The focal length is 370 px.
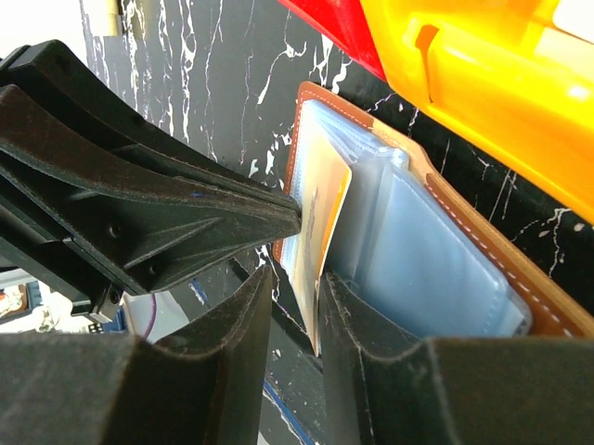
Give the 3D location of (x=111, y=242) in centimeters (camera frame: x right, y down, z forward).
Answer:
(-7.7, 0.7, 15.0)

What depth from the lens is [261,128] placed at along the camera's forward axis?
0.694 feet

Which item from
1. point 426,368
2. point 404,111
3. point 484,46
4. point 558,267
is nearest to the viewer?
point 426,368

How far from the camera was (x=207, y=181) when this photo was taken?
0.529ft

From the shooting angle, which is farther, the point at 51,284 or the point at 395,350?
the point at 51,284

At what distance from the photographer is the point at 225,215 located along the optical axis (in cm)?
15.4

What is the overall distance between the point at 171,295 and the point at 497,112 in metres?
0.429

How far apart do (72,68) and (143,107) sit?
0.260 m

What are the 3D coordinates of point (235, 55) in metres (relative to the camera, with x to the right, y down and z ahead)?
(-0.038, -0.103, 0.219)

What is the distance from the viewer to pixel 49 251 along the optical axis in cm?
14.2

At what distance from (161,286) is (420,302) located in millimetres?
122

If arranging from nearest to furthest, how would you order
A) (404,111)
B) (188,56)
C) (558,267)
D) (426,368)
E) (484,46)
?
(426,368), (484,46), (558,267), (404,111), (188,56)

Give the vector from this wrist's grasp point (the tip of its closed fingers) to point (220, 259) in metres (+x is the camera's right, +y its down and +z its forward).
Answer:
(-0.035, -0.004, 0.022)

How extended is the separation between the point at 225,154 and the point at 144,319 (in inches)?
17.99

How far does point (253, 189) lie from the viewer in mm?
166

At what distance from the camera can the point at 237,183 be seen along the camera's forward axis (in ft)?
0.536

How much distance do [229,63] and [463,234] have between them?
190 millimetres

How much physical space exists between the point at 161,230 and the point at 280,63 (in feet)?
0.337

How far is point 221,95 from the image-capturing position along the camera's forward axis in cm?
24.2

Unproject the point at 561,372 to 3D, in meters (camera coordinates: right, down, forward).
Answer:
(0.023, 0.013, 0.031)

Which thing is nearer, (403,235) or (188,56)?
(403,235)

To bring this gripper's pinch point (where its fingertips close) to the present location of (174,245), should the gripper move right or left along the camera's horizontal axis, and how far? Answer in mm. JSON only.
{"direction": "left", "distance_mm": 52}

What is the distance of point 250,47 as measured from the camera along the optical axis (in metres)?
0.205

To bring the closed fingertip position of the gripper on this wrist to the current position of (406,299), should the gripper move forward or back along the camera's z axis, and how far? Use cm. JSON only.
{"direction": "back", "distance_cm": 4.0}

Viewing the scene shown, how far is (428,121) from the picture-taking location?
128mm

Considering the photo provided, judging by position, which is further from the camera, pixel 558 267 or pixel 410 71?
pixel 558 267

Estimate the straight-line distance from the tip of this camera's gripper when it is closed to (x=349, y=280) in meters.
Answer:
0.027
